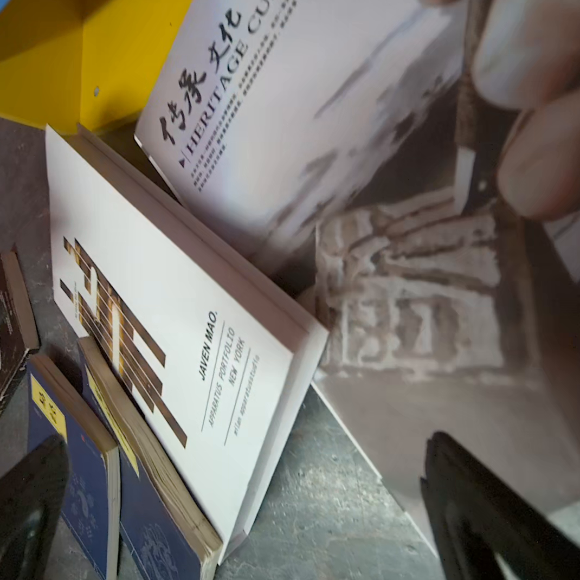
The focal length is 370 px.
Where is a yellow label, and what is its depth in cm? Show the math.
Location: (97, 391)
Opposite edges: (86, 370), (139, 471)
Apparent size = √((139 − 86)² + (471 − 370)²) = 114 px
Physical size ≈ 9.5 cm
Depth = focal length × physical size / apparent size = 370 × 9.5 / 114 = 30.8 cm
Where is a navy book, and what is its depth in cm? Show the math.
Location: (61, 413)
Opposite edges: (29, 358), (117, 538)
Apparent size = √((117 − 29)² + (538 − 358)²) = 200 px
Physical size ≈ 20.0 cm
Depth = focal length × physical size / apparent size = 370 × 20.0 / 200 = 37.0 cm
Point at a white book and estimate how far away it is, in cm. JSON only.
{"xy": [213, 346], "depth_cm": 18.0}
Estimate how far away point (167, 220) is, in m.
0.21
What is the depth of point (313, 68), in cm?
16.8
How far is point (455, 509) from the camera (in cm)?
8.0
